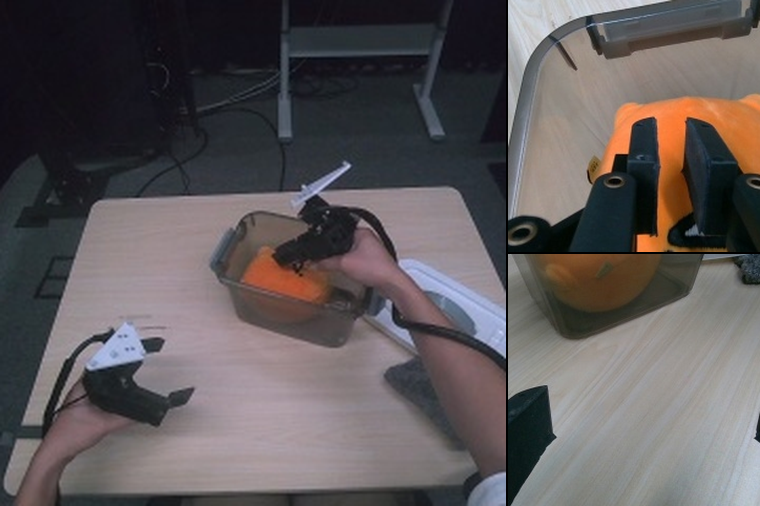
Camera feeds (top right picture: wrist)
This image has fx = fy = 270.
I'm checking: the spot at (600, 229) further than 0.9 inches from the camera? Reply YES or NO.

YES

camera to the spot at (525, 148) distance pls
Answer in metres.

0.123 metres

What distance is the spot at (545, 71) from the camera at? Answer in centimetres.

14.6 centimetres

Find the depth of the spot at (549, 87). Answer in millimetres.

149 millimetres

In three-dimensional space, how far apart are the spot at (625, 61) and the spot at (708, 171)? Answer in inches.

4.6 inches

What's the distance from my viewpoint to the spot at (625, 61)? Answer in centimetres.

17.3 centimetres

